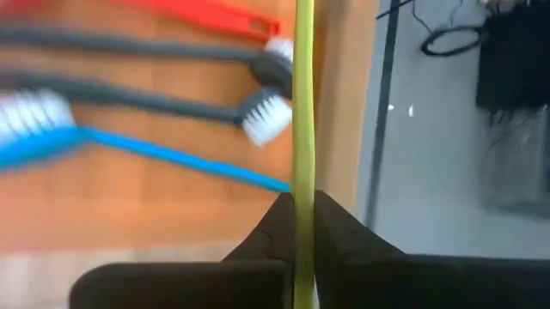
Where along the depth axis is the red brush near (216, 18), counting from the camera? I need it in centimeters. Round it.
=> Depth: 20 cm.
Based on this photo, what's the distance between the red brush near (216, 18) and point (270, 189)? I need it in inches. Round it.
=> Somewhere around 5 in.
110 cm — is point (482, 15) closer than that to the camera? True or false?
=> false
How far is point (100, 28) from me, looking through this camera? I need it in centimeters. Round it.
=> The depth is 18 cm.
